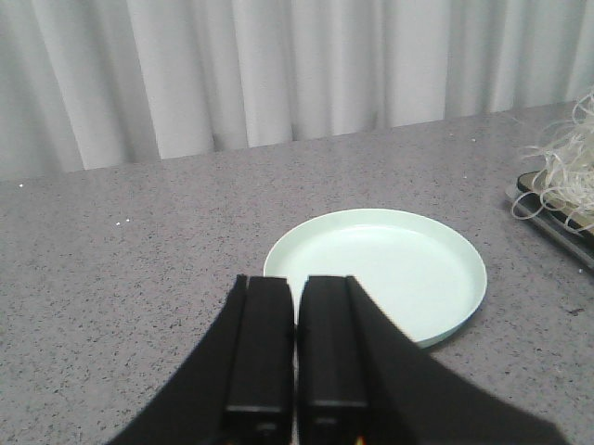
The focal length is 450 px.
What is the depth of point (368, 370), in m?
0.079
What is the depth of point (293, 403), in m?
0.088
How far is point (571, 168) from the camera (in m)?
0.415
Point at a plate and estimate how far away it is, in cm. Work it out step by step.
Position in the image: (418, 268)
Endpoints: (272, 248), (484, 294)
Size in pixels = sqrt((484 - 272)^2 + (294 - 248)^2) = 217 px
Physical size ≈ 18.4 cm
Distance from the camera = focal length * physical size / size in pixels = 450 * 18.4 / 217 = 38.2 cm
